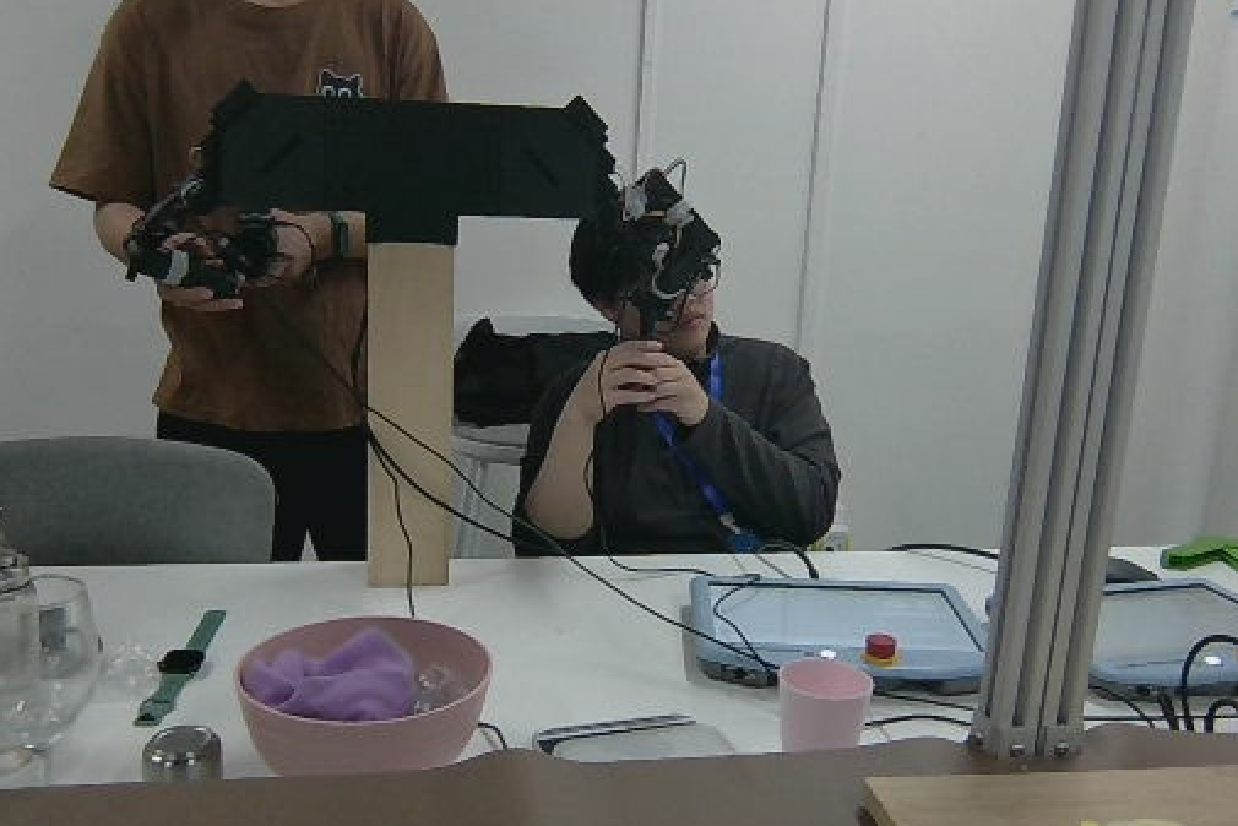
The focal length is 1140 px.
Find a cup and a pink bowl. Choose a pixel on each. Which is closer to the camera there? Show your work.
Cup: at (827, 694), depth ≈ 93.5 cm
Pink bowl: at (427, 738), depth ≈ 81.0 cm
Compare the depths: 81.0 < 93.5
Closer to the camera: pink bowl
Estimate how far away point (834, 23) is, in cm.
254.1
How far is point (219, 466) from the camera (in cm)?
137.8
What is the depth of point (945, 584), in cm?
128.2
